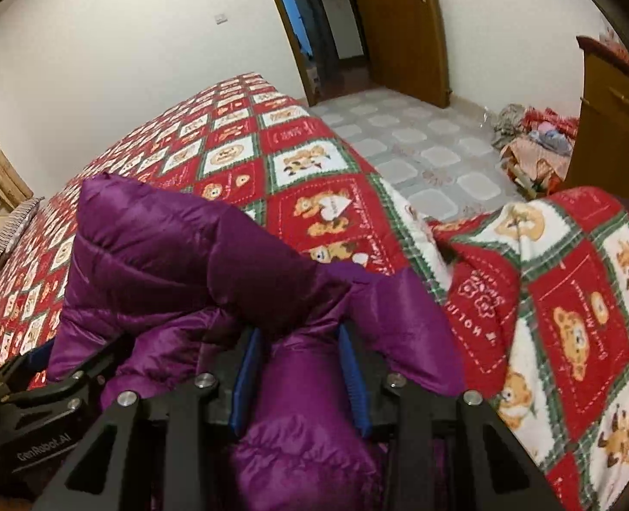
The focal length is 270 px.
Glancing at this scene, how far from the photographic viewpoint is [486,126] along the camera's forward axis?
1324 millimetres

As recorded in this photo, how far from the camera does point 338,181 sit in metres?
0.242

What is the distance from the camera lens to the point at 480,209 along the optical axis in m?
0.950

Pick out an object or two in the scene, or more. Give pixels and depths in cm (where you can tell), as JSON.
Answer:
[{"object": "open wooden door", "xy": [394, 26]}, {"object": "striped pillow", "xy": [10, 237]}, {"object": "quilt", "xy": [304, 151], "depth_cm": 29.7}, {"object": "wooden cabinet", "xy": [609, 117]}, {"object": "tiled floor", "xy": [424, 142], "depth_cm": 135.2}, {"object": "jacket", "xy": [173, 254], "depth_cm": 9.7}]

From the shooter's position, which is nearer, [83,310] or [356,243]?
[83,310]

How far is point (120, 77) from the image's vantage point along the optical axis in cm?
128.1

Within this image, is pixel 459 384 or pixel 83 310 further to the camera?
pixel 83 310

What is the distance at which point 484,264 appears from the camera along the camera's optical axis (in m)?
0.133

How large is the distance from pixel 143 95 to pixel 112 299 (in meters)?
2.250

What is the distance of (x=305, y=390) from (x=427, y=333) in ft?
0.159

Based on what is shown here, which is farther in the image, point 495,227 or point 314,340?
point 495,227

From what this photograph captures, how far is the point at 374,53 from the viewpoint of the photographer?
1.986 metres

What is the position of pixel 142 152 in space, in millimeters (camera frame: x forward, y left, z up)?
(573, 466, 291)

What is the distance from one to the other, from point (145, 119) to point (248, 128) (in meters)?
1.952

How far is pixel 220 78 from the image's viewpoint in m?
1.665

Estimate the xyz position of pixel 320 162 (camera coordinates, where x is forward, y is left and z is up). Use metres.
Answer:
(0.272, -0.007, 0.100)

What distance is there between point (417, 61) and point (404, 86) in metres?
0.351

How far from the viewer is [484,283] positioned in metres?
0.124
